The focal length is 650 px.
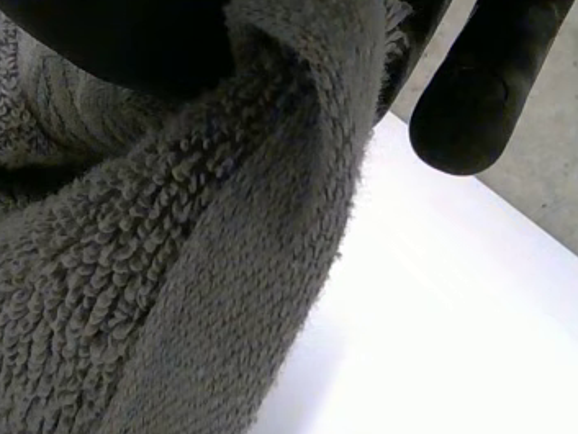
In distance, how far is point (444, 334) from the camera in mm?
423

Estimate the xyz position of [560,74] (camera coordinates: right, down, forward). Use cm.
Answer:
(24.5, -12.9, 58.5)

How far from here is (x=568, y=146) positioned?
602 millimetres

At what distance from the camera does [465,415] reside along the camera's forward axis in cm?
38.2

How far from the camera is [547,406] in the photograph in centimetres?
42.4

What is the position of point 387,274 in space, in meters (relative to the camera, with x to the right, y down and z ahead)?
(0.065, 0.037, 0.435)

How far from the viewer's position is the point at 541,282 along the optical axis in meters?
0.540

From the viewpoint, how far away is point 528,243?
57.7 centimetres

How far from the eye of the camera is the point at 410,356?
39.2 cm

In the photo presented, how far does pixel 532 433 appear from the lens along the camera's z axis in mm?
399

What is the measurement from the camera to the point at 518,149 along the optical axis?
2.036 feet

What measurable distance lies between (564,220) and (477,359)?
26.3 centimetres

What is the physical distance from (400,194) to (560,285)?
6.40 inches

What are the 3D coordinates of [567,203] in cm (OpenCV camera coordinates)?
(26.2, -1.3, 61.9)
